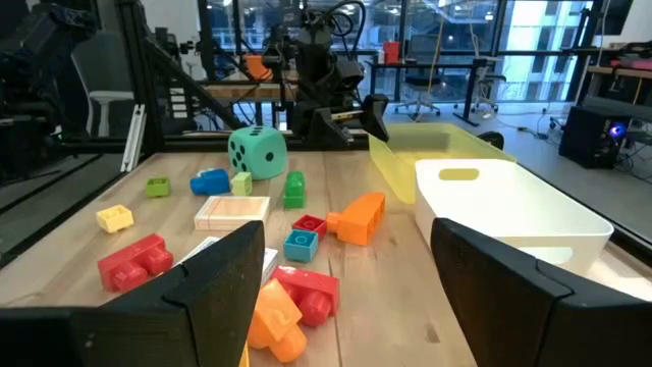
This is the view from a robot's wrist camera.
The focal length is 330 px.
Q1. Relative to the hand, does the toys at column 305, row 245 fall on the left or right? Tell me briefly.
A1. That's left.

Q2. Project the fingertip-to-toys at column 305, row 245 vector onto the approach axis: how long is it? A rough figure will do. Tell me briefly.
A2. 23 centimetres ahead.

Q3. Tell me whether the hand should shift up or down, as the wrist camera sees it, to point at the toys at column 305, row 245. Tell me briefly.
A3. Should be down.

